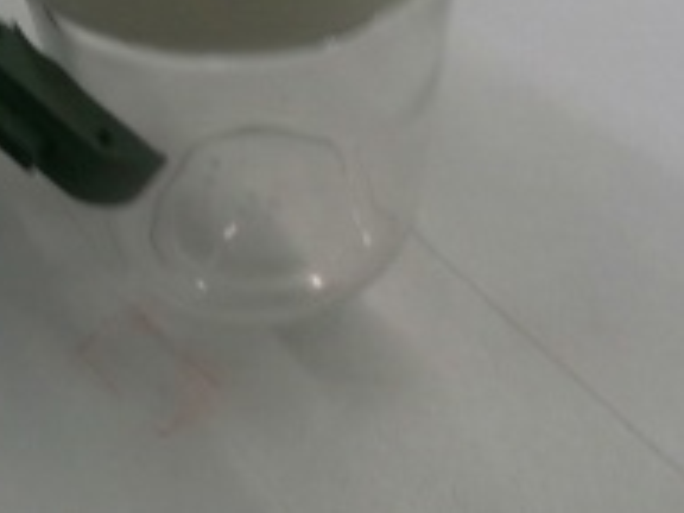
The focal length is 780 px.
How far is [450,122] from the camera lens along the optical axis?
30.9 cm

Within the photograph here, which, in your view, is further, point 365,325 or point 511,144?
point 511,144

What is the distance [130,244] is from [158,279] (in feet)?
0.065

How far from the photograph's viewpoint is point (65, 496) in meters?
0.222

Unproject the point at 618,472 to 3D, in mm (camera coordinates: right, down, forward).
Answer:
(75, 59, 231)

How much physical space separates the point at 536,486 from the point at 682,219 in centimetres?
11.2

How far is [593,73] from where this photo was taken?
0.324 meters

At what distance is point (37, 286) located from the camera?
26.3cm

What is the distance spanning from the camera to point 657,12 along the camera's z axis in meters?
0.346

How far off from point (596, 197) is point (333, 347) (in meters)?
0.111

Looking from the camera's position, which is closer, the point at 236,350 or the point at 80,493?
the point at 80,493

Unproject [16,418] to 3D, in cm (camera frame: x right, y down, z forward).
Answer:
(-10.2, 5.1, 23.5)

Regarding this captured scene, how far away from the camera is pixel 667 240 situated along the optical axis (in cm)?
27.5

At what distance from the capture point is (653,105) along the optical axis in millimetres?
313

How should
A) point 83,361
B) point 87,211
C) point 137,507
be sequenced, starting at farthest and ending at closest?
1. point 87,211
2. point 83,361
3. point 137,507

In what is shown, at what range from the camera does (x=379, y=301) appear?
0.261m

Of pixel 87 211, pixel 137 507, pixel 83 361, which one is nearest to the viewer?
pixel 137 507

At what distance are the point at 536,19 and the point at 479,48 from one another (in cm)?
3.3

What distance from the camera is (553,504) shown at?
0.225 meters

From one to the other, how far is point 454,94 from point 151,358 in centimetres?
16.1

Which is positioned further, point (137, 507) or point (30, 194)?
point (30, 194)

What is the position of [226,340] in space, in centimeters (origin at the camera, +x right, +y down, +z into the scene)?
(-3.8, 2.7, 25.2)

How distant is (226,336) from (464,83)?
14.8 cm
